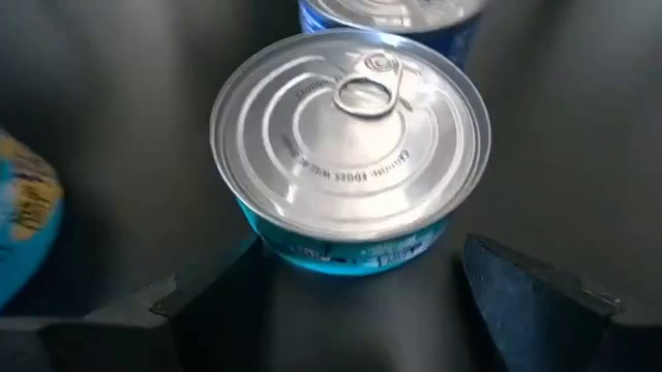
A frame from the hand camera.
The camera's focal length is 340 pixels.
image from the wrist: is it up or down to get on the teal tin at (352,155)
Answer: up
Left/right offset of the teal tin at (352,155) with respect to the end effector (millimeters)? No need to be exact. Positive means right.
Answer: -5
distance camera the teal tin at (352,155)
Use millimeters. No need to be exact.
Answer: 88
